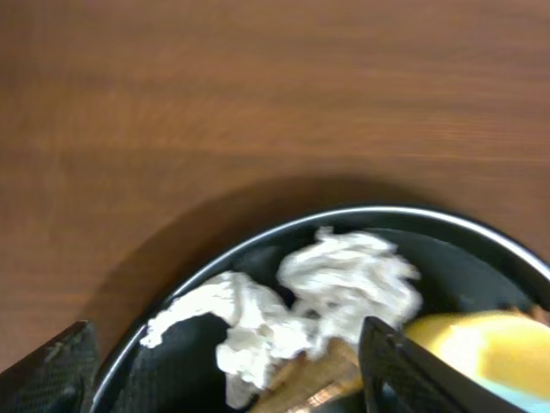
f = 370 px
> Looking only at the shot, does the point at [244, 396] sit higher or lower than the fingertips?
The point at [244, 396] is lower in the shot.
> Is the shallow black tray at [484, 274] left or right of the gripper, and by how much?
About 16.7 cm right.
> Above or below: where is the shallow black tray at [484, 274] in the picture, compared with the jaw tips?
In the picture, the shallow black tray at [484, 274] is above the jaw tips.
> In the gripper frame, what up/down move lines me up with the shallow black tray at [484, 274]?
It's 7.4 cm down.
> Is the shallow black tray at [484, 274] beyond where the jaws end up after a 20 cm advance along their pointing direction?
No
